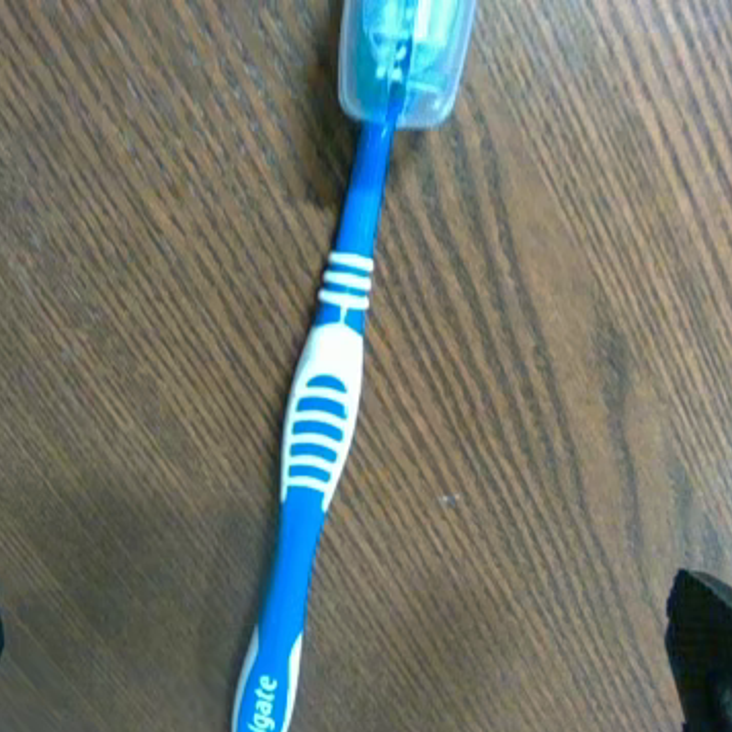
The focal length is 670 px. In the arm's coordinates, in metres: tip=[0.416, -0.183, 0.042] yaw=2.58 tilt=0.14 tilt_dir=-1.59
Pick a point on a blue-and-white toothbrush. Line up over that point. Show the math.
Blue-and-white toothbrush: at (402, 33)
Going straight down, the gripper lands at: (333, 483)
Error right in the image: about 0.010 m
Error up in the image: about 0.080 m
Image right, in the arm's axes = (cos(yaw), sin(yaw)) = (cos(2.58), sin(2.58)) = (-0.846, 0.533)
Image up, in the arm's axes = (-sin(yaw), cos(yaw)) = (-0.533, -0.846)
Move = error right * image right + error up * image up = 0.010 * (-0.846, 0.533) + 0.080 * (-0.533, -0.846) = (-0.051, -0.062) m
Goal = tip + move = (0.416, -0.183) + (-0.051, -0.062) = (0.365, -0.245) m
Distance to move = sqrt((-0.051)^2 + (-0.062)^2) = 0.080 m
Lined up already (within 0.02 m)? 0.080 >= 0.02, so no
